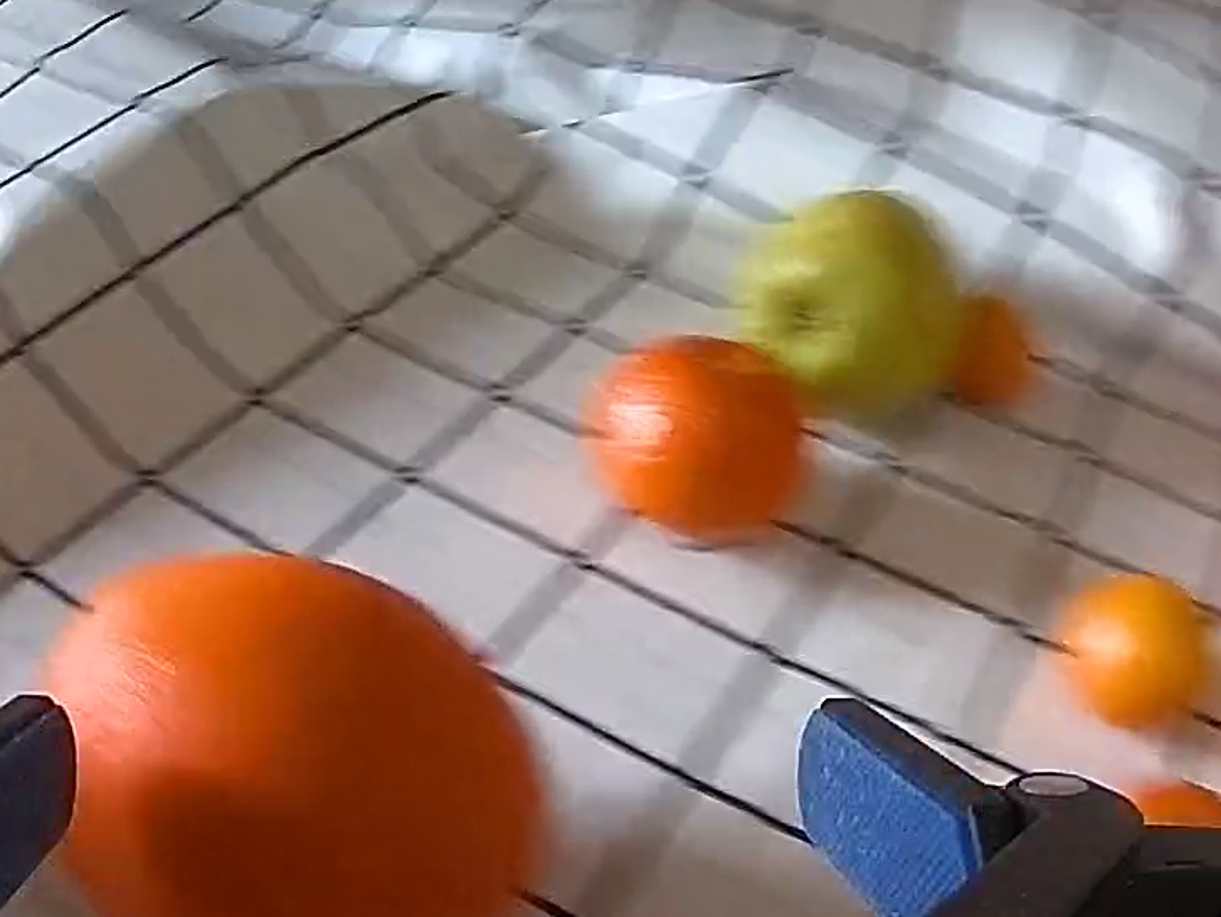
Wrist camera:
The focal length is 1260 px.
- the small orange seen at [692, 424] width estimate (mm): 47
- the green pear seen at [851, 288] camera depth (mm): 282
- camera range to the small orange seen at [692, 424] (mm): 255
